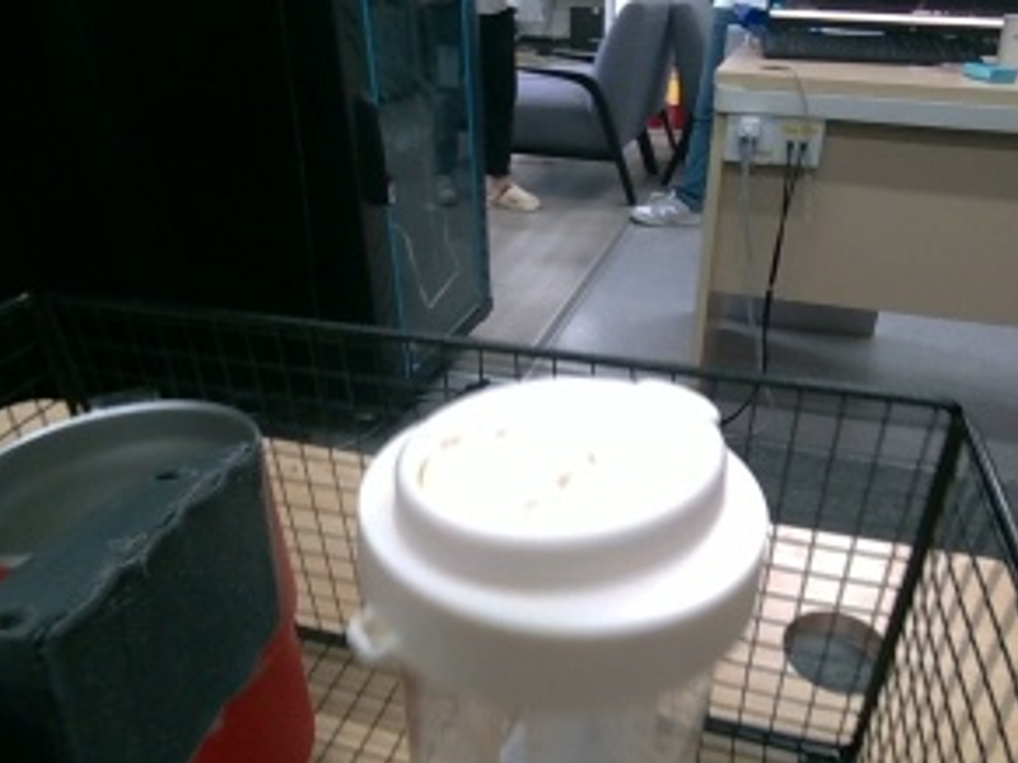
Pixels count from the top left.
Input: Can you estimate how wide the white lid at (564, 516) actually is (centimeters)?
Output: 7.7
Input: Say the depth of the white lid at (564, 516). I need it in centimeters.
Output: 13.5
